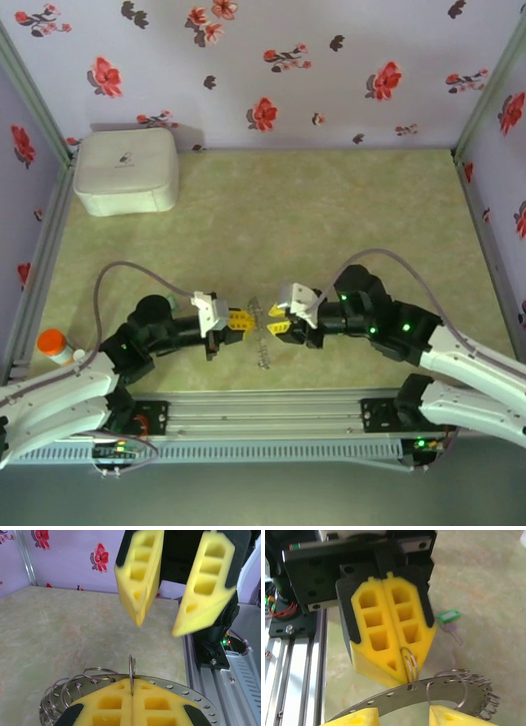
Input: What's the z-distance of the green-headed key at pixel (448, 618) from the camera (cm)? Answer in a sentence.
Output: The camera is 40.9 centimetres from the green-headed key at pixel (448, 618).
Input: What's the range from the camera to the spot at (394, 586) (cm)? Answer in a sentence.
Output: Its depth is about 13.8 centimetres.
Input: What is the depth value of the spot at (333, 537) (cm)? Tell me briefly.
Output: 14.6 centimetres.
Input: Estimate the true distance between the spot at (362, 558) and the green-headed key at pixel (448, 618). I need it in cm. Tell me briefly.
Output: Looks like 28.7 centimetres.
